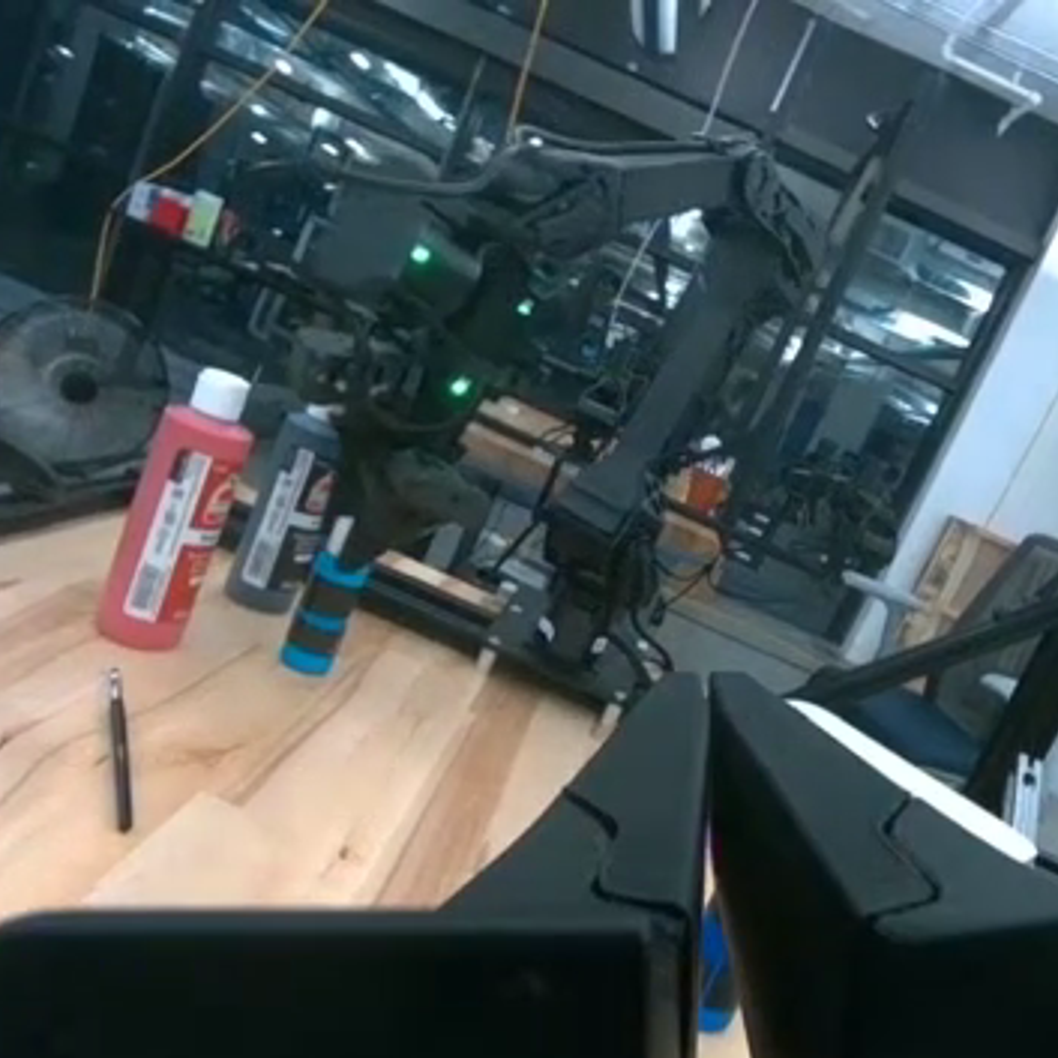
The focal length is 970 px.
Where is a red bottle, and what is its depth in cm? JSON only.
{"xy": [202, 445], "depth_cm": 53.6}
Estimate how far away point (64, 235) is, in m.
4.058
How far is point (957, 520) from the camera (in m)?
4.184
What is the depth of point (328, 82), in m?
4.129
